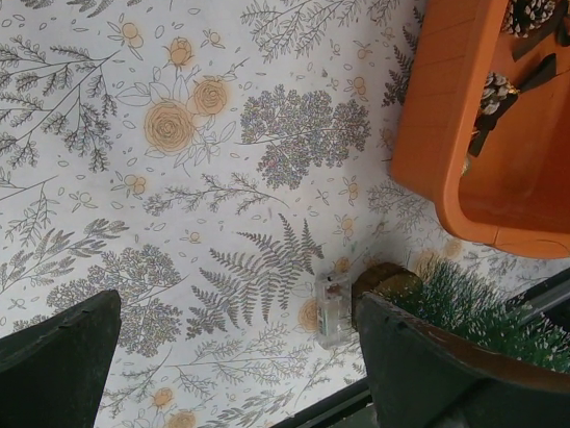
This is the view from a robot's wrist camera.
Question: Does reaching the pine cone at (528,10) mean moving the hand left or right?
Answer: right

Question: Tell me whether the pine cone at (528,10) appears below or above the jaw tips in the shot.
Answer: above

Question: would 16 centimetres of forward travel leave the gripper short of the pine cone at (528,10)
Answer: yes

